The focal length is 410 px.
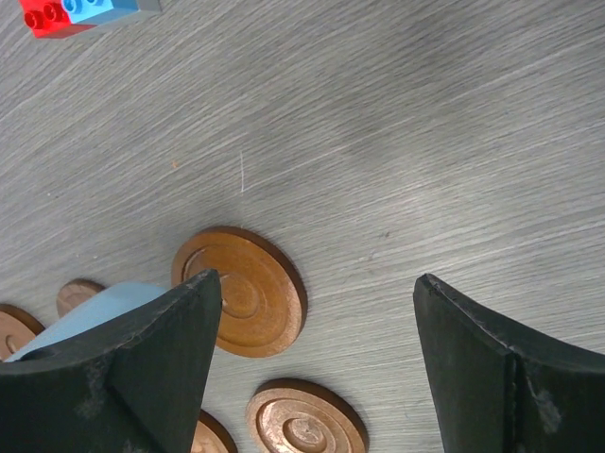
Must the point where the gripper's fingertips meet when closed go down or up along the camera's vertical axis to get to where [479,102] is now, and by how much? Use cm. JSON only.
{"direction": "up", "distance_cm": 8.3}

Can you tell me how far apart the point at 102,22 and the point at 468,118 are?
212 millimetres

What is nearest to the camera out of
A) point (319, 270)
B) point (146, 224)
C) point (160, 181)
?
point (319, 270)

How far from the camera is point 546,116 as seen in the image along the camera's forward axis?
19.5cm

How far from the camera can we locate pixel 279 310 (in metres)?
0.30

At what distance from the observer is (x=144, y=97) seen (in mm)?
280

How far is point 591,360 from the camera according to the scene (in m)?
0.07

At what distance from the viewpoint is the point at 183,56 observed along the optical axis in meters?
0.26

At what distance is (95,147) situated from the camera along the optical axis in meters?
0.31

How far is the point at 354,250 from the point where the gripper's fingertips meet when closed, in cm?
12.0

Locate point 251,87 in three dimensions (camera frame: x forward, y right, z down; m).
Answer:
(0.248, -0.030, -0.084)

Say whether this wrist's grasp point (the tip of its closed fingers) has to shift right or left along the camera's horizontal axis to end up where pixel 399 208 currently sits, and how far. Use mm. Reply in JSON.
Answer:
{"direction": "right", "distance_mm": 53}

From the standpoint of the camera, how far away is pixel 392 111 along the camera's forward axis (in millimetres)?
222

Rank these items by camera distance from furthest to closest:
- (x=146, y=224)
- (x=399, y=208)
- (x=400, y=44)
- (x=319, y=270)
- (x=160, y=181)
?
(x=146, y=224) > (x=160, y=181) > (x=319, y=270) > (x=399, y=208) > (x=400, y=44)

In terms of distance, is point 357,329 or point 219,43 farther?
point 357,329

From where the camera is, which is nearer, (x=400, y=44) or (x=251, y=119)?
(x=400, y=44)

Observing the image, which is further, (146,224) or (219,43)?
(146,224)

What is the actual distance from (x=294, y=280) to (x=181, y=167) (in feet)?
0.37

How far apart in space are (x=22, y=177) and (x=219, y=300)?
0.983ft

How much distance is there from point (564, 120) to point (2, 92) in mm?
388

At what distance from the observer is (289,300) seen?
29.0 centimetres

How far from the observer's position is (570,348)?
0.08 meters

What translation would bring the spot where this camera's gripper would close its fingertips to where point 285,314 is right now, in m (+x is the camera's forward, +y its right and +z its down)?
(0.146, -0.017, 0.044)

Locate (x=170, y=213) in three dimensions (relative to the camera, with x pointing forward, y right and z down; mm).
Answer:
(312, -98, -9)

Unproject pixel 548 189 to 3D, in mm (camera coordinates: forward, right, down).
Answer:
(207, 130, -20)

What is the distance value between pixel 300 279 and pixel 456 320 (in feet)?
0.64

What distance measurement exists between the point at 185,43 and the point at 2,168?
0.23 m
